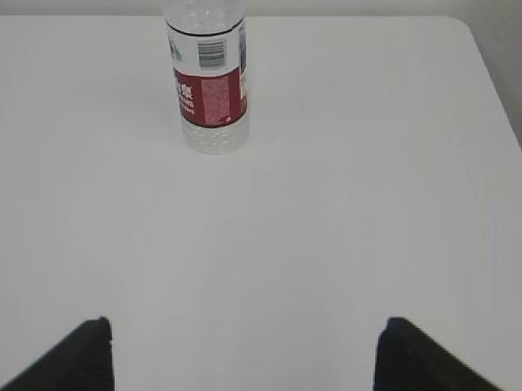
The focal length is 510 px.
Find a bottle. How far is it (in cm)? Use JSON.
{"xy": [206, 28], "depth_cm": 37.4}
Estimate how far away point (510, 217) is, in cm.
42.0
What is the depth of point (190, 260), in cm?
39.9
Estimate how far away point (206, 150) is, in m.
0.467
